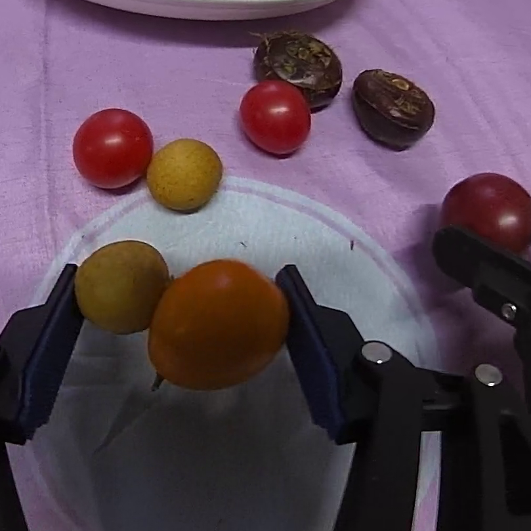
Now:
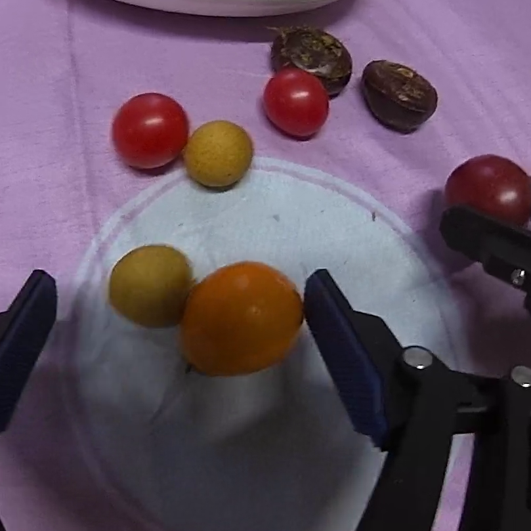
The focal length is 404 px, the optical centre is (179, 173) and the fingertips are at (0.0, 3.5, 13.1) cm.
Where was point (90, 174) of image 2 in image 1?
[53, 192]
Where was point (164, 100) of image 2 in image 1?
[128, 117]
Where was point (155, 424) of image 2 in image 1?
[106, 446]
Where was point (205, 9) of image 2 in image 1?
[185, 12]
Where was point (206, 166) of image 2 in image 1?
[166, 190]
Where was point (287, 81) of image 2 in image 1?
[266, 94]
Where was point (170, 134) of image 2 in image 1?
[132, 154]
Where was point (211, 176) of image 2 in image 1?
[172, 201]
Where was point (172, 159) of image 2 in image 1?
[136, 178]
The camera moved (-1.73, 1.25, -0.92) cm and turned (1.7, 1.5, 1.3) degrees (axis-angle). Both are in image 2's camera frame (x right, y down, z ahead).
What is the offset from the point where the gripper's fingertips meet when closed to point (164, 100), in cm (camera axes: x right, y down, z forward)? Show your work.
In image 1: (128, 117)
Lens distortion: small
Corrected for the turn = (128, 117) rotated by (-1.7, -1.5, -1.3) degrees = (116, 130)
Parallax in x = 116 - 164 = -48 px
Pixels from centre = 116 - 179 = -63 px
Depth = (focal length * move right - pixels from centre * move ahead) / parallax = (404 * (-1.73) - (-63) * (-0.92)) / (-48) = (-698.92 - 57.96) / (-48) = -756.88 / (-48) = 15.8 cm
Right of the camera = (x - centre x) * depth / focal length = (164 - 179) * 15.8 / 404 = -0.6 cm
Down from the camera = (y - centre y) * depth / focal length = (100 - 173) * 15.8 / 404 = -2.9 cm
From the fingertips = (right, down, depth) - fingertips = (-0.6, -2.9, 15.8) - (0.0, 3.5, 13.1) = (-0.6, -6.4, 2.7) cm
Between the fingers? no
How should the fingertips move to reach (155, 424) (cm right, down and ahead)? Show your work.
In image 1: (106, 446)
Lens distortion: too large to triangulate
Depth by eye ~ 11.3 cm
Right of the camera ~ -0.8 cm
Down from the camera ~ 8.1 cm
From the fingertips = (right, down, depth) - fingertips = (-0.8, 8.1, 11.3) - (0.0, 3.5, 13.1) = (-0.8, 4.6, -1.8) cm
Between the fingers? no
